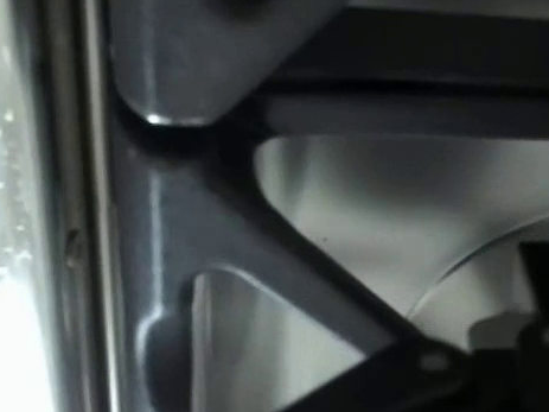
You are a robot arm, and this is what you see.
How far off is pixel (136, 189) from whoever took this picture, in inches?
6.0 in
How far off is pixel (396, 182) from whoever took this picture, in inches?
9.5 in
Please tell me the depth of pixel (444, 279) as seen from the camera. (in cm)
26.2 cm
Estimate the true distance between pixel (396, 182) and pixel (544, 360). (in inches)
5.0 in
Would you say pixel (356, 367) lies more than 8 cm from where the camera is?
Yes
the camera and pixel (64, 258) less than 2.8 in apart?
No
